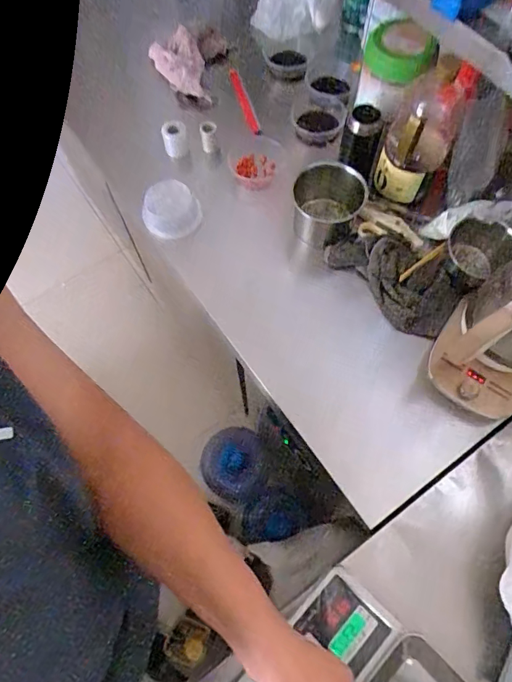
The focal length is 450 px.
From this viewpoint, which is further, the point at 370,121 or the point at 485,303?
the point at 370,121

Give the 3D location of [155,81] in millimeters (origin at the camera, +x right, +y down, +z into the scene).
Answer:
(-249, -645, 1126)

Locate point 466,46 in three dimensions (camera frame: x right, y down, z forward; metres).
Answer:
(0.334, -0.468, 0.720)

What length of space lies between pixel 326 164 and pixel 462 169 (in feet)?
1.037

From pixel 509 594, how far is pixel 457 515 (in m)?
0.212

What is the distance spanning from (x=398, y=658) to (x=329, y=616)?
3.85 inches

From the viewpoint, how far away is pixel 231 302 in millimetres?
1108

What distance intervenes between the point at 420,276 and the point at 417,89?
12.93 inches

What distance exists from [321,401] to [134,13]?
1086mm

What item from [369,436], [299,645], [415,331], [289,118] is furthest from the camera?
[289,118]

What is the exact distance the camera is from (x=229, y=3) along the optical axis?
155.6 centimetres

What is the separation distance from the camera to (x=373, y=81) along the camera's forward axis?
842mm

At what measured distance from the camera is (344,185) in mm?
868

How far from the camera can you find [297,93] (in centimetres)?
107.1

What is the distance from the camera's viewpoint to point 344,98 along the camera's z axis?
3.241ft

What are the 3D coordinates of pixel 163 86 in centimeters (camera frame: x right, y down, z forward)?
(-22.8, -62.4, 111.1)

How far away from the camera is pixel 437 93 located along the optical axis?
30.59 inches

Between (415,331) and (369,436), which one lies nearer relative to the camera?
(415,331)

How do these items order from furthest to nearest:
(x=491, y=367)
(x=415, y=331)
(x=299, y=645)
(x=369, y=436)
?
1. (x=369, y=436)
2. (x=415, y=331)
3. (x=491, y=367)
4. (x=299, y=645)

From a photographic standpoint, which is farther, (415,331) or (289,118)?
(289,118)

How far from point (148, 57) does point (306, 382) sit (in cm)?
89.4

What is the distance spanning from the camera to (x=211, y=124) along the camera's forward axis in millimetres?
1003

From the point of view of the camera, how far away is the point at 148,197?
0.910m
